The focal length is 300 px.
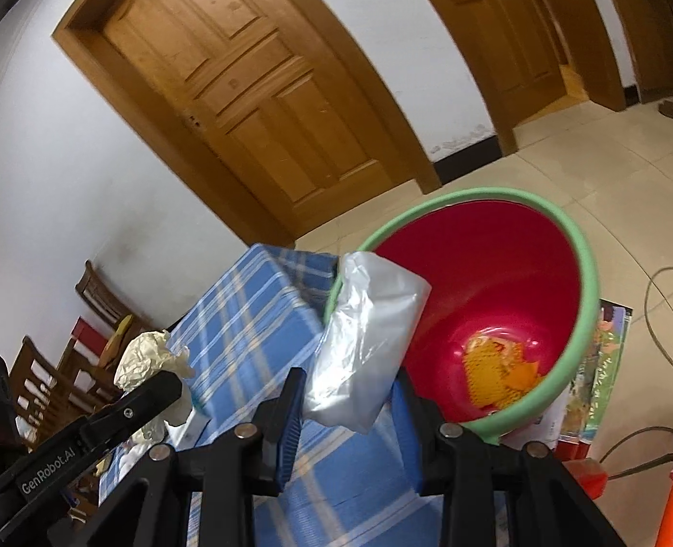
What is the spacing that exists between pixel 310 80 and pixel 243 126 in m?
0.402

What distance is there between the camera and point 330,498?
0.142m

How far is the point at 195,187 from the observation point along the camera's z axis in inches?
49.23

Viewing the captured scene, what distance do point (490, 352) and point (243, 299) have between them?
351 mm

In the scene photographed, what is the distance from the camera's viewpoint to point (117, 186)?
119.9cm

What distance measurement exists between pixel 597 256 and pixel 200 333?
39.16 inches

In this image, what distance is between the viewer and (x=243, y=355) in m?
0.296

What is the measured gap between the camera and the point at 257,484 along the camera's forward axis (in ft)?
0.198

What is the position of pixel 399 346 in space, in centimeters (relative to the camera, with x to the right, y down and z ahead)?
(2.3, 2.6, 10.1)

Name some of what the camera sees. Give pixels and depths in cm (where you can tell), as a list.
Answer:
- clear plastic bag (369, 346)
- red bin (586, 274): 14.6 cm

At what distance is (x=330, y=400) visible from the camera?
3.88 inches

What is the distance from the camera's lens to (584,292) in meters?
0.142

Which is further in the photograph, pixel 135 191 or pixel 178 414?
pixel 135 191

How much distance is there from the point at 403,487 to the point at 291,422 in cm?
9.1

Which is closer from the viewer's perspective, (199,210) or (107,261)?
(199,210)

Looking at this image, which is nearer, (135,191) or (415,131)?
(415,131)

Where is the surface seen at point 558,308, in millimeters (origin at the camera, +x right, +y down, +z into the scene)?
(256, 34, 269)

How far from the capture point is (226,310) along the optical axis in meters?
0.398
